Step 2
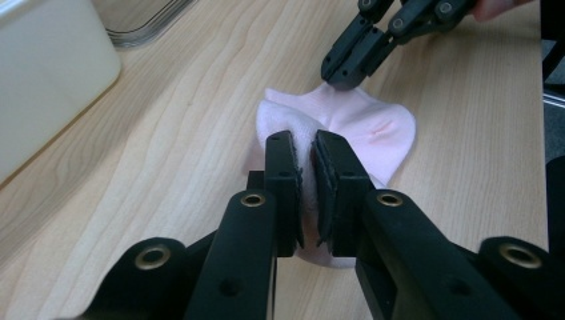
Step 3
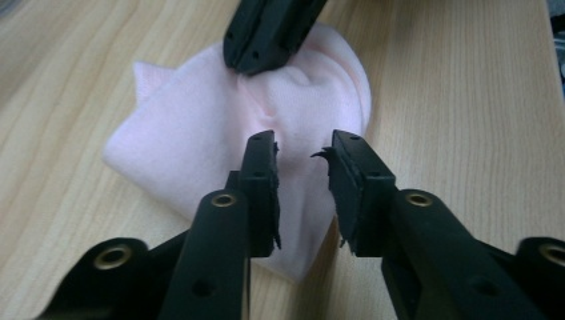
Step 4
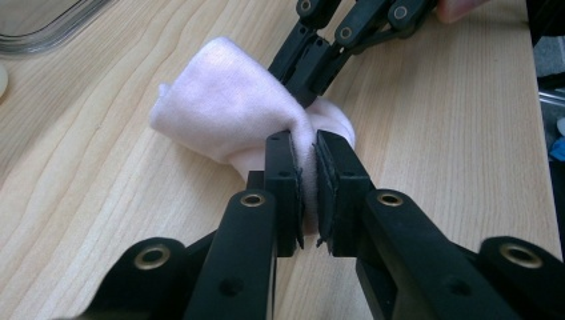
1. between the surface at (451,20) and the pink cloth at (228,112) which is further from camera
The surface at (451,20).
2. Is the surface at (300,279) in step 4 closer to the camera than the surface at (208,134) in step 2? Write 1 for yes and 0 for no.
1
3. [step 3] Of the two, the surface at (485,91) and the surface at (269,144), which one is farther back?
The surface at (485,91).
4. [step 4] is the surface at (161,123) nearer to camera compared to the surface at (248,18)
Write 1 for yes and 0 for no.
1
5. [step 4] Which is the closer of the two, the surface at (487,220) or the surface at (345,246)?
The surface at (345,246).
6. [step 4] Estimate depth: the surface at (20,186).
Around 14.0 cm.
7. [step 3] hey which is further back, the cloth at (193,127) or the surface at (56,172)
The surface at (56,172).
